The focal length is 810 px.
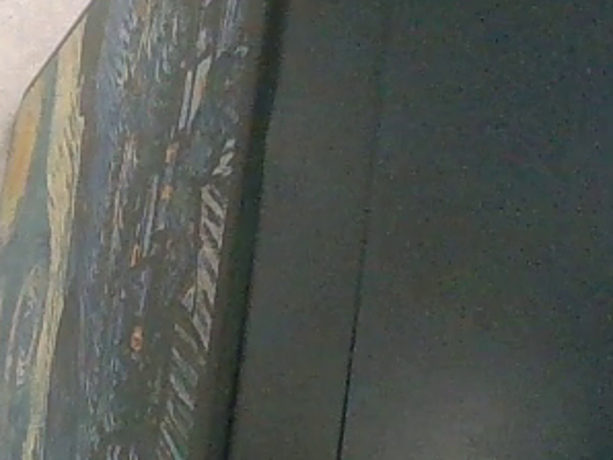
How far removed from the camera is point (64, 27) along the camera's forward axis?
26.1cm

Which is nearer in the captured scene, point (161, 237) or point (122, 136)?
point (161, 237)

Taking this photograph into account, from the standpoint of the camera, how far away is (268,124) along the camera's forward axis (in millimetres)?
91

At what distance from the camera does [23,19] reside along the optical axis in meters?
0.25

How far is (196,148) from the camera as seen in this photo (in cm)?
10.3

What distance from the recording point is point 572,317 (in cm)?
11.1

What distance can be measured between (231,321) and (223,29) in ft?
0.13

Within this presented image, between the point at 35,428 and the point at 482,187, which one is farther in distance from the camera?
the point at 35,428

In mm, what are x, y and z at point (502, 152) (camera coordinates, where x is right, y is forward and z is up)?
(24, 108, 9)

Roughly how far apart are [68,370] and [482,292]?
73 millimetres

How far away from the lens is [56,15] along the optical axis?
0.26 meters

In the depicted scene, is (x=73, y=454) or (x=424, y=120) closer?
(x=424, y=120)

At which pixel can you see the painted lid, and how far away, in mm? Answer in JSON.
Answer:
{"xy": [120, 304], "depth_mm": 119}

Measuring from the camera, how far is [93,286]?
134 mm

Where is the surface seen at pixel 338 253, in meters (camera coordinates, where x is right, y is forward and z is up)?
(0.003, 0.093, -0.003)

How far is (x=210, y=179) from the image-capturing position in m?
0.10

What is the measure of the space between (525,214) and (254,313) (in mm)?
41

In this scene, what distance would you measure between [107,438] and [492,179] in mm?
63
